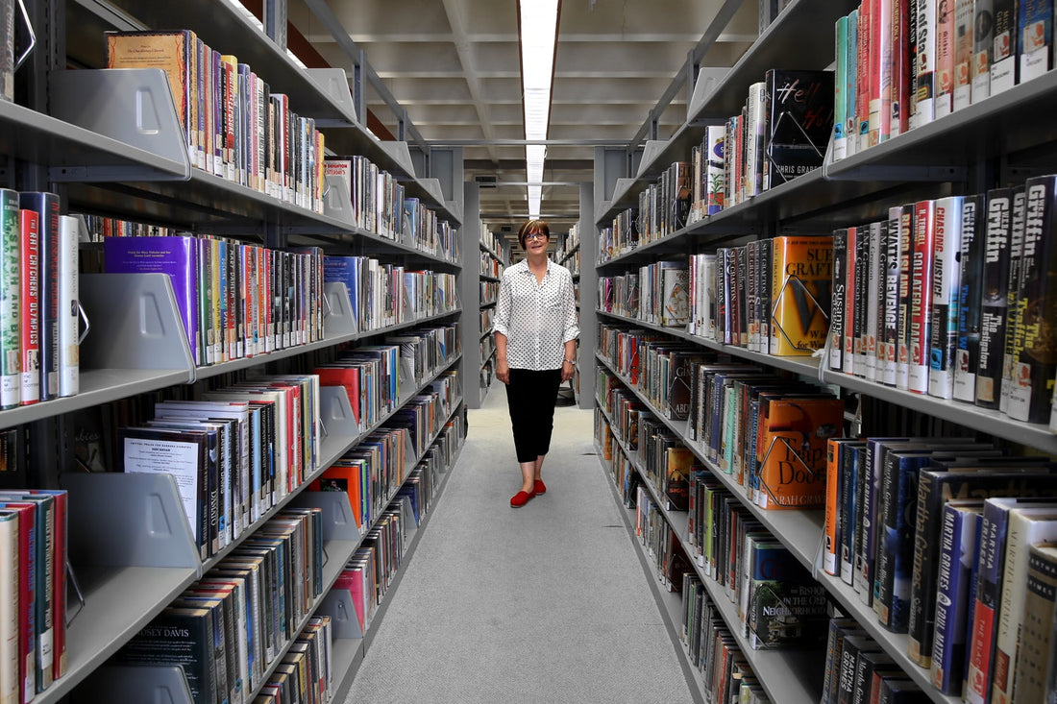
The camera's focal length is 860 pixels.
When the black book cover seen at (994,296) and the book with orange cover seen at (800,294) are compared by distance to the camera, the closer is the black book cover.
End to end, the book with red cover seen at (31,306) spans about 24.4 cm.
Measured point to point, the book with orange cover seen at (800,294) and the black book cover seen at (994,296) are 65.8 cm apart.
